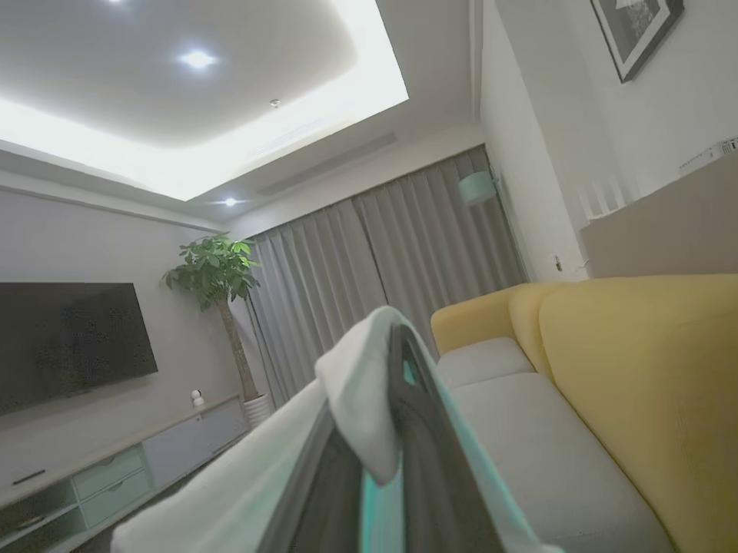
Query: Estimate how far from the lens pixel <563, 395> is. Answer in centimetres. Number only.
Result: 137
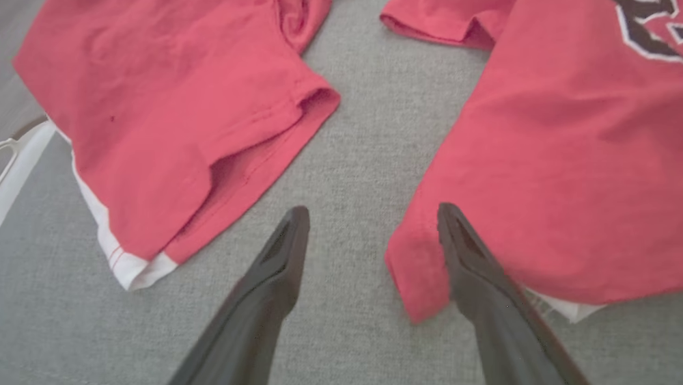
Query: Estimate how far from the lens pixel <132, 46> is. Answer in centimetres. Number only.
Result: 22
